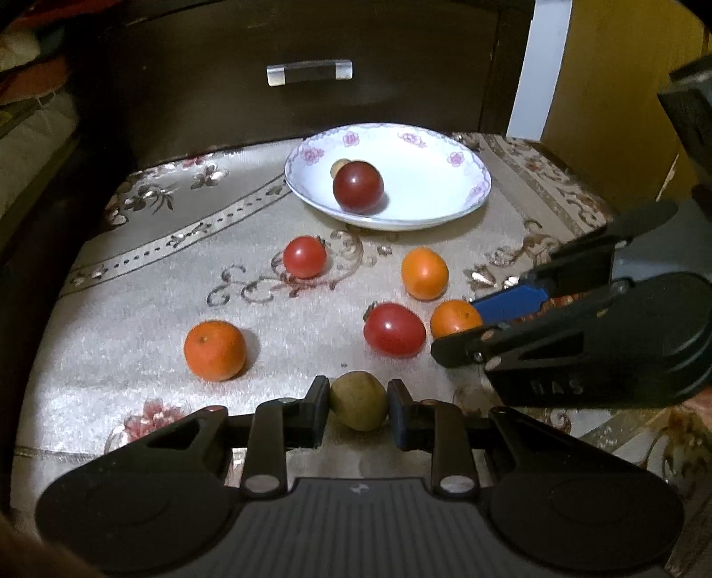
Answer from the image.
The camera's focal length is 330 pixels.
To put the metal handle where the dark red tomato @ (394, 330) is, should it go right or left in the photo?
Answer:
right
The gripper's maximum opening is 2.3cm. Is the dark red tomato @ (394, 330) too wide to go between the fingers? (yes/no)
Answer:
yes
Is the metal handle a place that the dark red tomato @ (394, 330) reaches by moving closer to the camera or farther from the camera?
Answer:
farther
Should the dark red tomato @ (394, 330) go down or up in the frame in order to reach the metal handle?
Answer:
up
